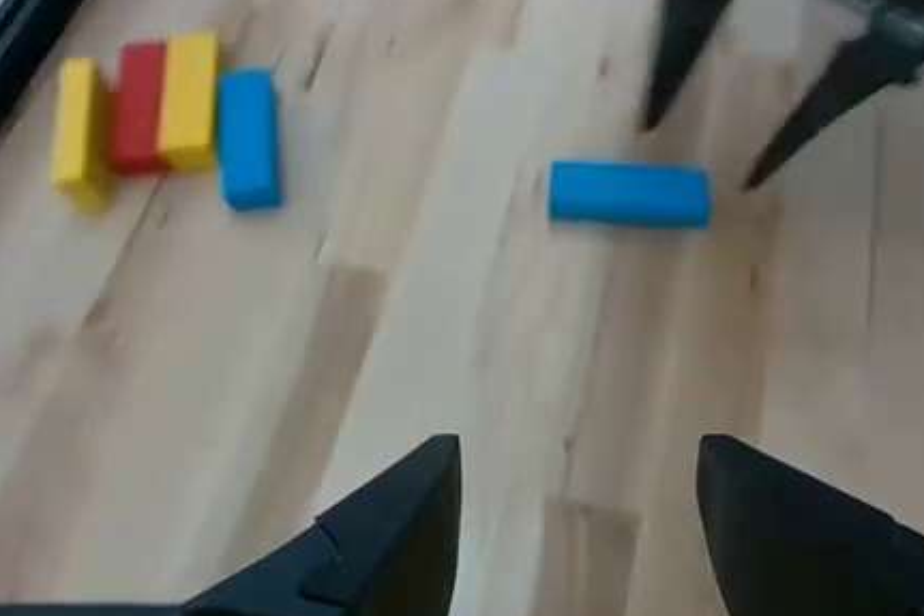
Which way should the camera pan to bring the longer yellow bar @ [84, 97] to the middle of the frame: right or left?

left

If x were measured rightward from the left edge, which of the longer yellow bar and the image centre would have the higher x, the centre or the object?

the centre

